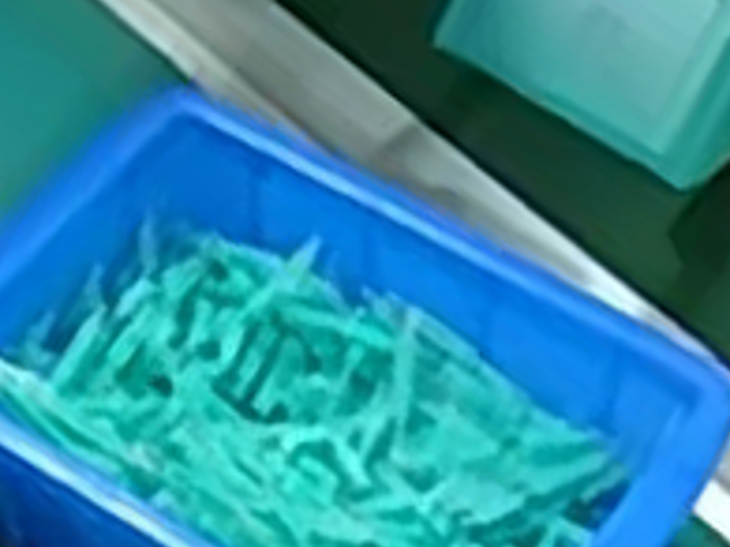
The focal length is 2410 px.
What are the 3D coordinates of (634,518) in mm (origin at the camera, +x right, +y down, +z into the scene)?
(50, 46, 452)

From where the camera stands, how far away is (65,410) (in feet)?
1.557

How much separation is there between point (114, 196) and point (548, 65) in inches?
4.50

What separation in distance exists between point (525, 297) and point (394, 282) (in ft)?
0.090

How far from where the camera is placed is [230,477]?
47.3cm

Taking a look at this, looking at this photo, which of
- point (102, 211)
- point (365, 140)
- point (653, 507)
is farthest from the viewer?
point (365, 140)

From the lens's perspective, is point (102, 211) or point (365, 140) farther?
point (365, 140)

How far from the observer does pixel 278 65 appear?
586 mm

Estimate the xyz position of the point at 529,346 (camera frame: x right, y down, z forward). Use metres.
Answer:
(0.034, 0.015, 0.502)

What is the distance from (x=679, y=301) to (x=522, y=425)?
86mm

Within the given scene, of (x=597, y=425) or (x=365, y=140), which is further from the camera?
(x=365, y=140)

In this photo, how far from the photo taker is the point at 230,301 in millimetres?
506

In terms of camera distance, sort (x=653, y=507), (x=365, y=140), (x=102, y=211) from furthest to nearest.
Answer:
(x=365, y=140) → (x=102, y=211) → (x=653, y=507)

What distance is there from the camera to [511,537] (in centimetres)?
48.0

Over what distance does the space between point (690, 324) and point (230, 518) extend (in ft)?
0.498

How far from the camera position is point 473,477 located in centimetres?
48.7

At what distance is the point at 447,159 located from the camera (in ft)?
1.903

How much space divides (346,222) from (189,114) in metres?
0.041

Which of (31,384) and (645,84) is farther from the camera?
(645,84)

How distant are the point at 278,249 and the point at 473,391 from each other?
0.174 feet

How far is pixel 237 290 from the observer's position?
50.9 cm

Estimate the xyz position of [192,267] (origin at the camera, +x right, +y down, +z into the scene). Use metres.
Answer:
(-0.036, -0.001, 0.511)

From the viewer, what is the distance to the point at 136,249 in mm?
508
